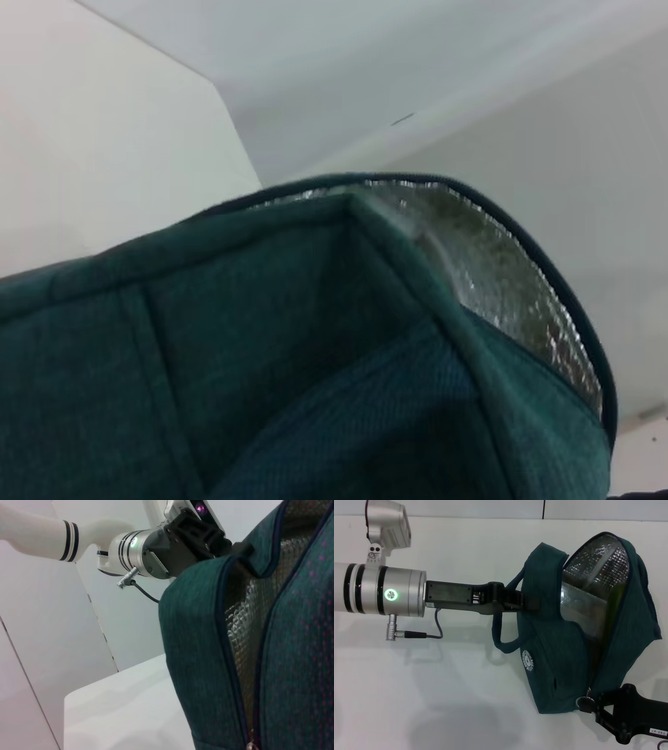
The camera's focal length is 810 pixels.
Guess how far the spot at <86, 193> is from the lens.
47.9 centimeters
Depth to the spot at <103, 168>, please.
51.3 centimeters
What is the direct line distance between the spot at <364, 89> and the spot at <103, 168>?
58.6 centimeters
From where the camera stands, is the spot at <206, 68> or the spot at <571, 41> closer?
the spot at <206, 68>
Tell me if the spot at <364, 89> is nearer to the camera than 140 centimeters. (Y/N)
Y
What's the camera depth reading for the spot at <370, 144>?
133.5 centimeters
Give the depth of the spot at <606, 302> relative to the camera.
149.5 centimeters
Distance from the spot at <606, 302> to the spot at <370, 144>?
53.8 centimeters
